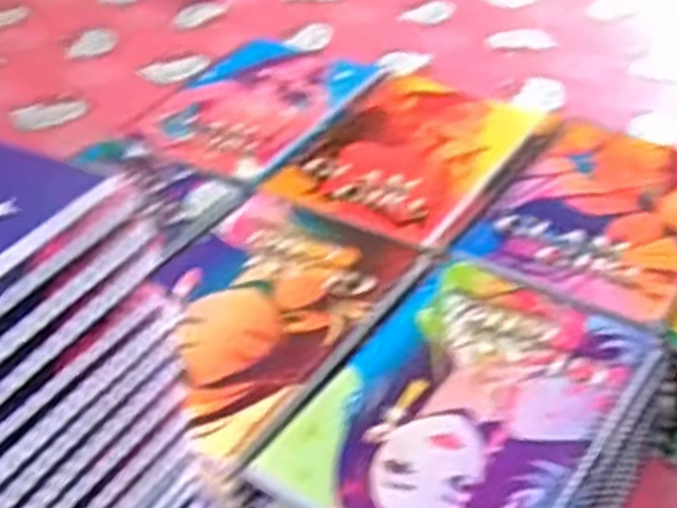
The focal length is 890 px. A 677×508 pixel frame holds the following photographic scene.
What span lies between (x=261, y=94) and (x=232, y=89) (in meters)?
0.029

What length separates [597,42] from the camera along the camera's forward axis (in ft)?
3.567

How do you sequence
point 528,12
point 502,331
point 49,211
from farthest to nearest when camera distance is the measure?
point 528,12, point 502,331, point 49,211

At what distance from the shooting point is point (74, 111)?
105.7 cm

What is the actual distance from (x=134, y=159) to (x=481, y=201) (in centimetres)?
28.5

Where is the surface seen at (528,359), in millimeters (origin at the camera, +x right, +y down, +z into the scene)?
(112, 62, 522)

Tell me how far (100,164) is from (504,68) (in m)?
0.522

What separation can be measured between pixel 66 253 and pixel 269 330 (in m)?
0.282

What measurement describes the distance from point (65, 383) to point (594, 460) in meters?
0.294

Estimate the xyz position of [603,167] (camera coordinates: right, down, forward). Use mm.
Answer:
(203, -66, 666)

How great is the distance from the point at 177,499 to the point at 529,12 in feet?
3.053

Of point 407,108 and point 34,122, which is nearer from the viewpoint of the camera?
point 407,108

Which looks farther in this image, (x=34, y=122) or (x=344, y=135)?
(x=34, y=122)

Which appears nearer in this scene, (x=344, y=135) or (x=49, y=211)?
(x=49, y=211)

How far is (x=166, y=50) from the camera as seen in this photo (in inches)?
45.72

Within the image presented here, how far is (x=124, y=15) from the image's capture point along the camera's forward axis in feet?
4.030

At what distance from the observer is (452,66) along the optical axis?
1059 mm

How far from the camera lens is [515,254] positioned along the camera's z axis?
593 millimetres

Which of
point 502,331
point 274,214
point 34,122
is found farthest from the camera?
point 34,122

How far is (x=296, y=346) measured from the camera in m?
0.551

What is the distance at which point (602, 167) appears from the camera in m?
0.666

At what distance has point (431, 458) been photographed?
0.477 metres

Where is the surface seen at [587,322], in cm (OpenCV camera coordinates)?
(15.4, 4.2, 53.9)
